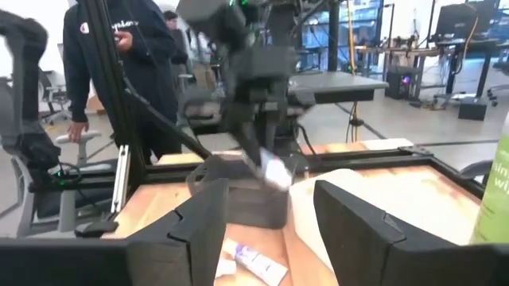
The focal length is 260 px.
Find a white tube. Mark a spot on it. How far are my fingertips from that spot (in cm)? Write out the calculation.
Where the fingertips would meet: pixel (278, 188), depth ≈ 10.9 cm
White tube: pixel (264, 267), depth ≈ 37.2 cm
Ahead = object depth − fingertip depth = 37.2 − 10.9 = 26.3 cm
Right of the fingertips ≈ 0.6 cm
Down from the fingertips ≈ 16.0 cm
Straight-line distance = √(ahead² + right² + down²) = √(26.3² + 0.6² + 16.0²) = 30.8 cm
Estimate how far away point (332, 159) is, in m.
0.678
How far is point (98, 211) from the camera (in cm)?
58.9
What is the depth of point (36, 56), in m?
0.578
